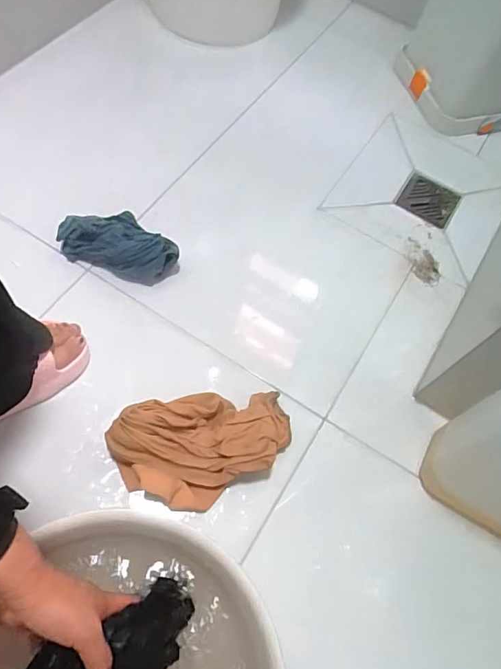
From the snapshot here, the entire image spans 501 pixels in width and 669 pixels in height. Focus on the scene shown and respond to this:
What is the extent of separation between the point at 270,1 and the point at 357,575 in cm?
107.2

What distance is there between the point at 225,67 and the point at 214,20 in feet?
0.512

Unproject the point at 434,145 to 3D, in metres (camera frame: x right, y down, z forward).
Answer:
(0.355, -0.363, 0.956)

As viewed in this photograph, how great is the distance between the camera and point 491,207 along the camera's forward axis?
0.890m

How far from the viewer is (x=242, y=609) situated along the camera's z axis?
1.367ft

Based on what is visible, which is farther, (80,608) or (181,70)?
(181,70)

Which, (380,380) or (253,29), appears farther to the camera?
(253,29)

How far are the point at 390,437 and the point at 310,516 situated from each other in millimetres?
176

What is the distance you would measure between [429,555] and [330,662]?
0.171 m

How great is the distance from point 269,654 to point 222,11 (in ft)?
3.837

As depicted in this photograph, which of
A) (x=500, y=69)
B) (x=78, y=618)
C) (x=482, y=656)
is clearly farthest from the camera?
(x=500, y=69)

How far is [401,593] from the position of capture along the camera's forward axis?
1.839ft

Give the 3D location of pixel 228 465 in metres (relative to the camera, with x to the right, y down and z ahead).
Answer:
(-0.026, 0.153, 0.544)

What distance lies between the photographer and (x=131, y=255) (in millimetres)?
669

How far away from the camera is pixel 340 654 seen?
0.533 metres

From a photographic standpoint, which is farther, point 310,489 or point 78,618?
point 310,489

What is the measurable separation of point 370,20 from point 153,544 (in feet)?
3.644

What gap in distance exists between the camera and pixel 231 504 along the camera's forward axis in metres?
0.576

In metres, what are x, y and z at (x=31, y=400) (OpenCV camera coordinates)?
(-0.272, 0.083, 0.575)

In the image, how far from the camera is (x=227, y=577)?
1.413ft

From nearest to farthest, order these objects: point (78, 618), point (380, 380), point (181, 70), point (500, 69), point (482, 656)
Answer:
point (78, 618)
point (482, 656)
point (380, 380)
point (500, 69)
point (181, 70)

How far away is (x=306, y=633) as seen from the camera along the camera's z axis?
21.30 inches

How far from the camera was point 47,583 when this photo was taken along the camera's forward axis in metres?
0.323
